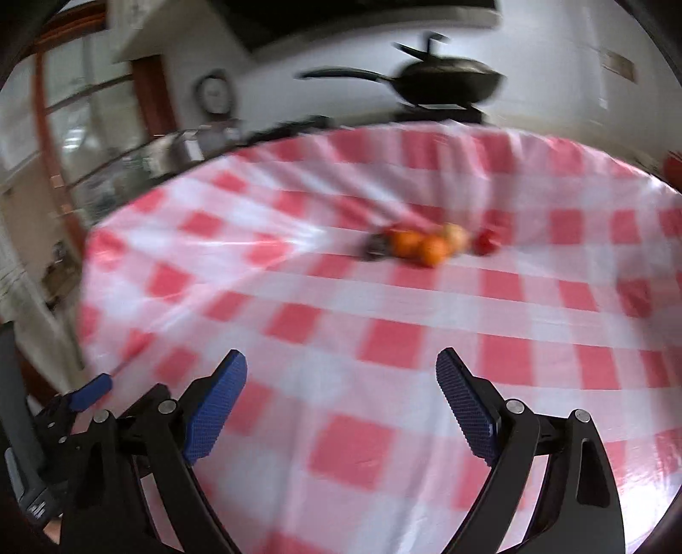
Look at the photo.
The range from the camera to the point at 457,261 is 32.7 cm.
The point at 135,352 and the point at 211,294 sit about 15.1 cm from each other.
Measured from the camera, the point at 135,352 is 27.4 cm away.
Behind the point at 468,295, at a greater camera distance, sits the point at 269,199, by 14.6 cm.
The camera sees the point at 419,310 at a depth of 27.1 cm.
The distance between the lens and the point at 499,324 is 23.2 cm.
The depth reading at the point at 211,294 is 35.6 cm.
